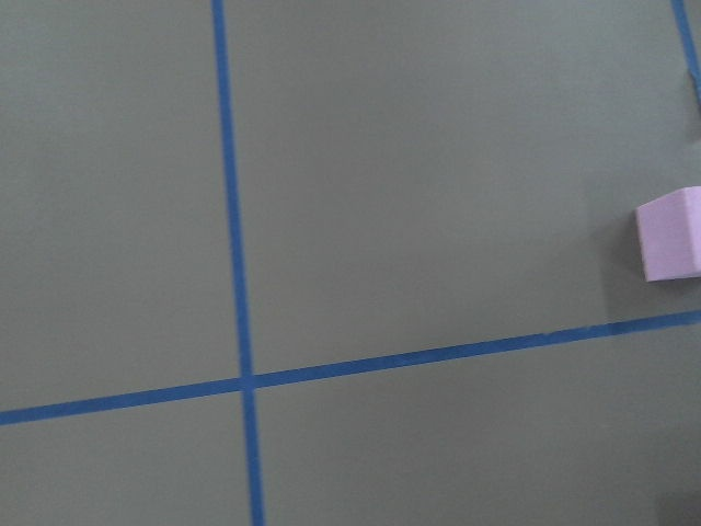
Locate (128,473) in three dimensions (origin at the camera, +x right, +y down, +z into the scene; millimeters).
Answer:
(-166, 155, 379)

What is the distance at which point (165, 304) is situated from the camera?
1.305ft

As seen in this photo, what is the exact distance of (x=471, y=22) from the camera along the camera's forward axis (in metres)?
0.438

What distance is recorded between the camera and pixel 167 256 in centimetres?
40.3

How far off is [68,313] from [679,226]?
0.461m

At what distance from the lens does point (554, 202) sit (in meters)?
0.416

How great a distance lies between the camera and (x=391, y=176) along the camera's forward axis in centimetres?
41.7

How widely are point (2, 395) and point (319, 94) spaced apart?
34.2 cm

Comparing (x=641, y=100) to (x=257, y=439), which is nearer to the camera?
(x=257, y=439)

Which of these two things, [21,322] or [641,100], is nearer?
[21,322]

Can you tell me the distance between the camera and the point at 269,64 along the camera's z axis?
42.9 centimetres

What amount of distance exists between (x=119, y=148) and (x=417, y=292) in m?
0.269

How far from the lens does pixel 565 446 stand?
38.7cm

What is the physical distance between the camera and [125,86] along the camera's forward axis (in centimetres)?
42.4

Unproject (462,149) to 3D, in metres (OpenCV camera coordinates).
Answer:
(0.092, -0.096, 0.421)

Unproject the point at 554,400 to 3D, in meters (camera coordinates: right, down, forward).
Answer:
(0.157, 0.104, 0.392)

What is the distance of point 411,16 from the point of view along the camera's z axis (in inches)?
17.26

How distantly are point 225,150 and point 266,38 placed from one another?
0.343ft

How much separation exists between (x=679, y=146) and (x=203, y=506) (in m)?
0.477

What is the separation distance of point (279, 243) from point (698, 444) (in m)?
0.360
